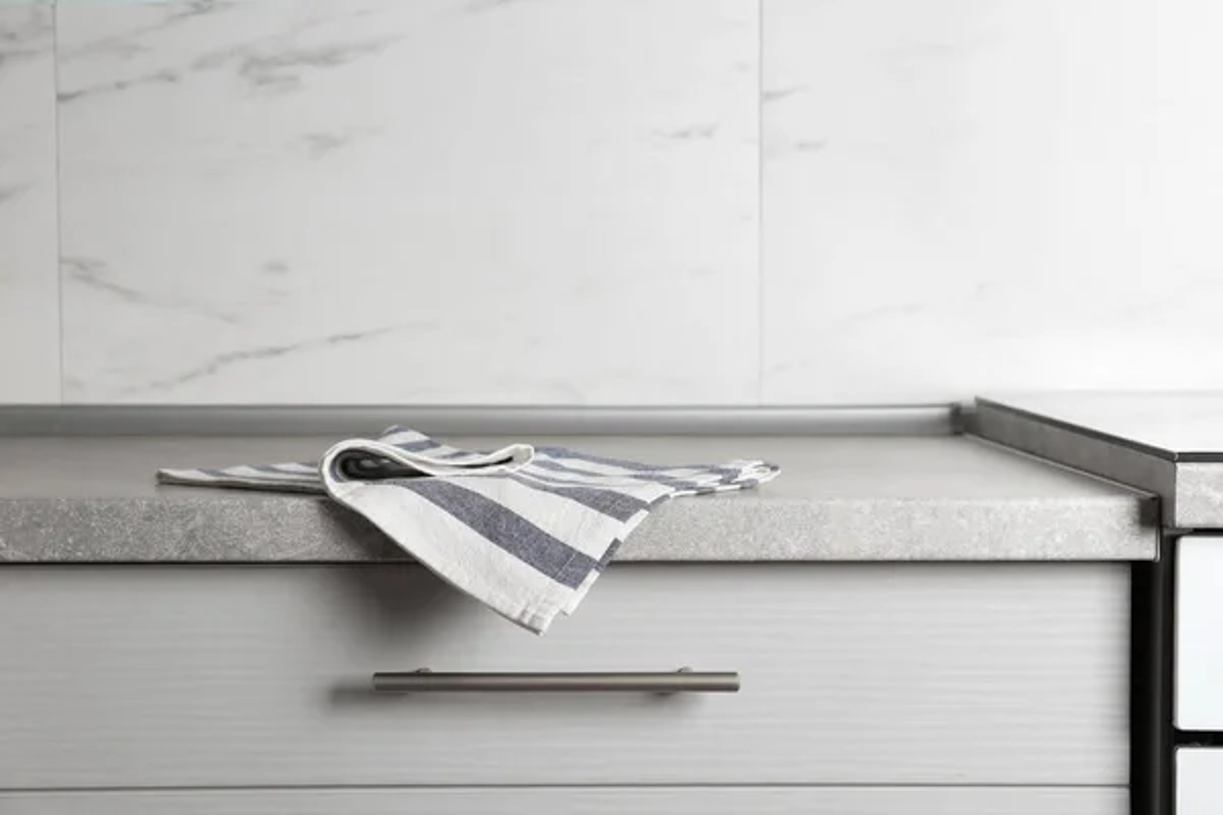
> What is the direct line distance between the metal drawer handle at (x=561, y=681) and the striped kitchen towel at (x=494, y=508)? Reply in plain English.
It's about 12 centimeters.
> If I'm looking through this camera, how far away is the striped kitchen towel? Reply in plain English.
About 140 centimeters.
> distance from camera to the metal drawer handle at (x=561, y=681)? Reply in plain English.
Depth: 142 centimeters.
